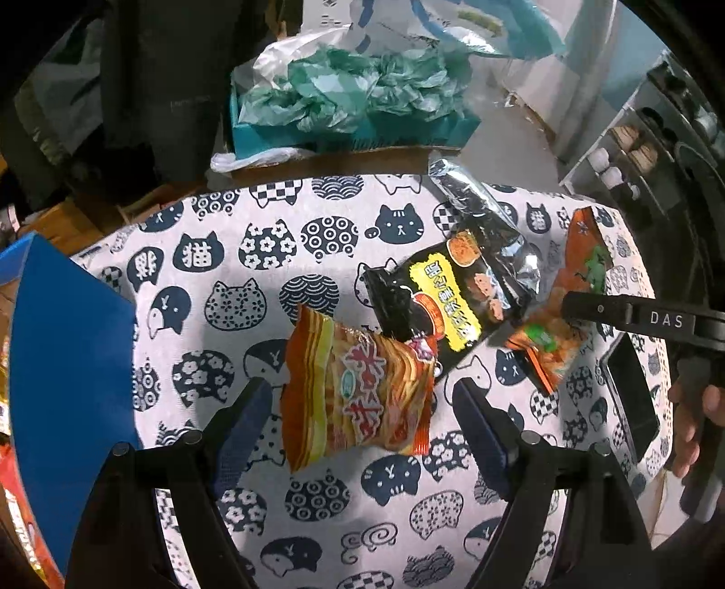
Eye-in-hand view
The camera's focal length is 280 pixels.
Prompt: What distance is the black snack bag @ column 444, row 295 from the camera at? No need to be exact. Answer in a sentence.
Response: It's about 0.17 m away.

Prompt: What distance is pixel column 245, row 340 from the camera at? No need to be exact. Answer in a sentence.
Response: It's about 0.16 m away.

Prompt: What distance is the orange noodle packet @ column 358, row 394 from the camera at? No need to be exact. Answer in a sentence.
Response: It's about 0.12 m away.

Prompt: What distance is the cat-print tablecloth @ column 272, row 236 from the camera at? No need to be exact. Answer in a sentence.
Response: It's about 0.19 m away.

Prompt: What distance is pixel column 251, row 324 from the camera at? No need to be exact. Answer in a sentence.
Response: It's about 0.17 m away.

